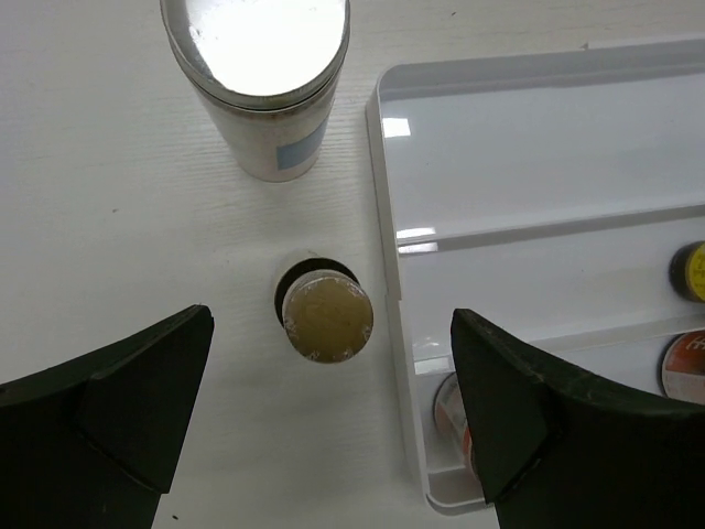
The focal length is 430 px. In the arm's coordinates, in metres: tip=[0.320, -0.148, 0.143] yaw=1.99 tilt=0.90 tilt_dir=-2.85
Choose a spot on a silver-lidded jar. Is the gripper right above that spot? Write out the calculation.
Silver-lidded jar: pixel (260, 61)
Spot straight below the gripper: (328, 317)
Error right in the image ≈ -0.022 m
Error up in the image ≈ 0.080 m
Image right, in the arm's axes = (cos(yaw), sin(yaw)) = (cos(1.99), sin(1.99)) = (-0.407, 0.913)
Image up, in the arm's axes = (-sin(yaw), cos(yaw)) = (-0.913, -0.407)
Move = error right × image right + error up × image up = -0.022 × (-0.407, 0.913) + 0.080 × (-0.913, -0.407) = (-0.064, -0.053) m
Goal = tip + move = (0.320, -0.148) + (-0.064, -0.053) = (0.256, -0.201) m
Length of the move = √((-0.064)² + (-0.053)²) = 0.083 m
Lined up (within 0.02 m)? 0.083 ≥ 0.02, so no
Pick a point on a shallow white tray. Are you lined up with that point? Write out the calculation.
Shallow white tray: pixel (540, 179)
Spot straight below the gripper: (328, 317)
Error right in the image ≈ 0.160 m
Error up in the image ≈ 0.079 m
Image right, in the arm's axes = (cos(yaw), sin(yaw)) = (cos(1.99), sin(1.99)) = (-0.407, 0.913)
Image up, in the arm's axes = (-sin(yaw), cos(yaw)) = (-0.913, -0.407)
Move = error right × image right + error up × image up = 0.160 × (-0.407, 0.913) + 0.079 × (-0.913, -0.407) = (-0.137, 0.114) m
Goal = tip + move = (0.320, -0.148) + (-0.137, 0.114) = (0.183, -0.034) m
Length of the move = √((-0.137)² + 0.114²) = 0.178 m
Lined up (within 0.02 m)? 0.178 ≥ 0.02, so no
